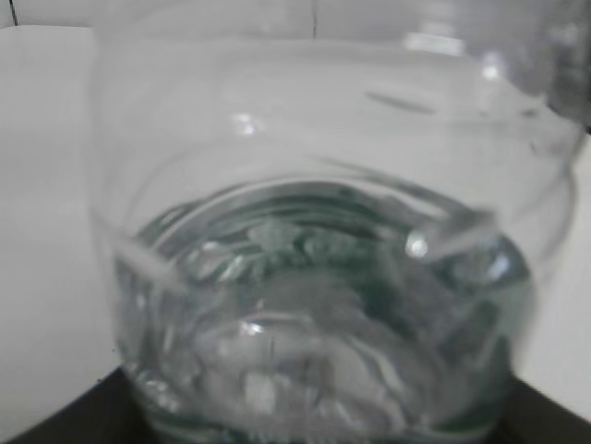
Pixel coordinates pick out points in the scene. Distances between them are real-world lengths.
direct distance the point at column 42, row 271–the point at column 392, row 285 ... 15.4 cm
distance the point at column 21, row 336 to the point at column 107, row 179 ... 12.3 cm
the point at column 392, row 285 observed depth ... 21.0 cm
the point at column 400, row 240 to the point at column 320, row 194 straight line ... 5.9 cm
more distant of the point at column 42, row 271 / the point at column 400, row 240 ... the point at column 400, row 240
front-most of the point at column 107, row 179, the point at column 21, row 336 ... the point at column 21, row 336
the point at column 119, row 262 z-depth ... 20.8 cm
